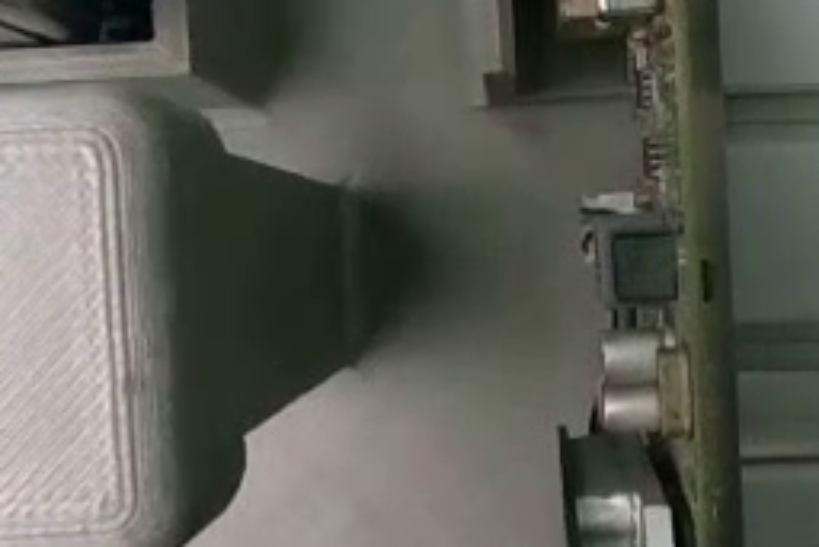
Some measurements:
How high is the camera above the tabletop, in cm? It's 21.4 cm up.
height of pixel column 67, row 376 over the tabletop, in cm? Its height is 14.2 cm.
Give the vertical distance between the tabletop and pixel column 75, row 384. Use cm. It's 14.3 cm up.
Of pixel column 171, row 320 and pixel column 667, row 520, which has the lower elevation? Pixel column 667, row 520 is lower.
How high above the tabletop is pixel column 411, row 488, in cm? It's 0.0 cm up.
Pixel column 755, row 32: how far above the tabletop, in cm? It's 0.0 cm up.
